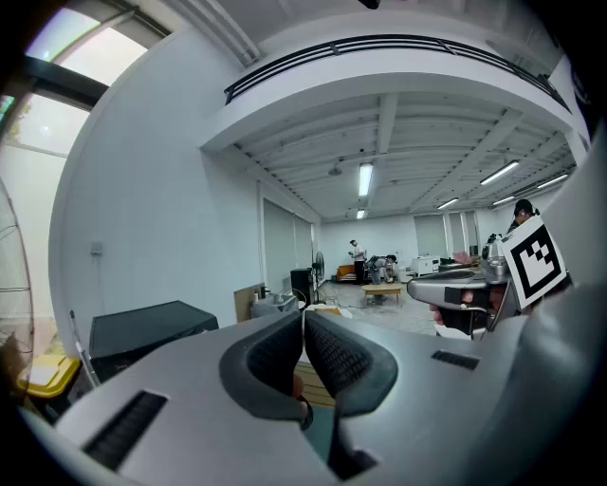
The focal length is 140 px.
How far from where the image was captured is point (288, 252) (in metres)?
3.78

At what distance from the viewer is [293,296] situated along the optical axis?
2132 mm

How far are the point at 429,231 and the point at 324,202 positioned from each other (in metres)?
4.79

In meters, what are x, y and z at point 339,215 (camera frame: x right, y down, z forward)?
(1.597, -0.985, 6.093)

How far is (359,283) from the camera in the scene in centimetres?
551.3

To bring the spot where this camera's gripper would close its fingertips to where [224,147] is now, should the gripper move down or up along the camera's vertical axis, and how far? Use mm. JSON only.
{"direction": "up", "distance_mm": 1165}

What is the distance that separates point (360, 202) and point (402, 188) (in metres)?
1.42

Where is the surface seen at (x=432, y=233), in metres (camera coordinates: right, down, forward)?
(5.604, -0.237, 4.925)

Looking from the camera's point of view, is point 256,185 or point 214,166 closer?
point 214,166

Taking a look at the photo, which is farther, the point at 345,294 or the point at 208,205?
the point at 345,294

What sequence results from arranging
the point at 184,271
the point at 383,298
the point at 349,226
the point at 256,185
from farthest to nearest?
the point at 349,226, the point at 383,298, the point at 256,185, the point at 184,271

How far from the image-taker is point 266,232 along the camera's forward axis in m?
2.92

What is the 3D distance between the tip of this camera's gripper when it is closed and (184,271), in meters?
1.59

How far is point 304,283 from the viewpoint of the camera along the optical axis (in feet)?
10.46

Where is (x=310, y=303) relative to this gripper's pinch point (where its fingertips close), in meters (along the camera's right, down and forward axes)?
(0.182, 1.420, 2.993)

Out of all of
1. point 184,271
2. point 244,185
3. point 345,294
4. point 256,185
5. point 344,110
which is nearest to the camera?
point 184,271

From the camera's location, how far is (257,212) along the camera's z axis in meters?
2.43

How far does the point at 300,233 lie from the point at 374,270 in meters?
2.61

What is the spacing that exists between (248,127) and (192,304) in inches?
74.91

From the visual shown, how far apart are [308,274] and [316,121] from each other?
2857 mm

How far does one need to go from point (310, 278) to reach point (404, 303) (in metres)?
2.71

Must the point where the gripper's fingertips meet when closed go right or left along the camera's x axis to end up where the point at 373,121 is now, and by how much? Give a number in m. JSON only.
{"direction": "right", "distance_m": 0.932}

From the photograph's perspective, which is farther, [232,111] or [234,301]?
[234,301]

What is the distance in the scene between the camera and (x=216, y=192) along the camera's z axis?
5.335ft

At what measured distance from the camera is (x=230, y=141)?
1.39m

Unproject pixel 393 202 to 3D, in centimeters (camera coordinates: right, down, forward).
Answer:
(328.3, -130.0, 462.3)

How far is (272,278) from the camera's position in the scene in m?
2.94
